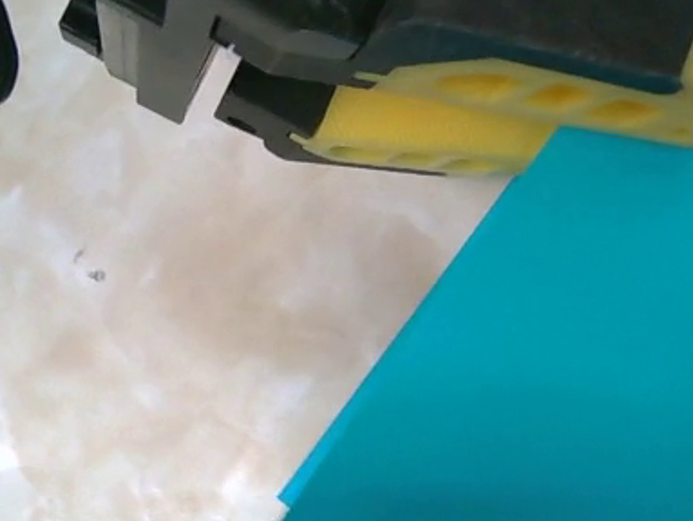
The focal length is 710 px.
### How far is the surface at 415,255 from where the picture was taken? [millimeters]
180

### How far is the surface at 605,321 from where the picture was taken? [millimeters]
110

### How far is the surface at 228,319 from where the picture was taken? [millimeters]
190

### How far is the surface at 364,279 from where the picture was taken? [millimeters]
182

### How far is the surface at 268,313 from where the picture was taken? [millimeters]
187

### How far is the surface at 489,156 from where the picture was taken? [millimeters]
132

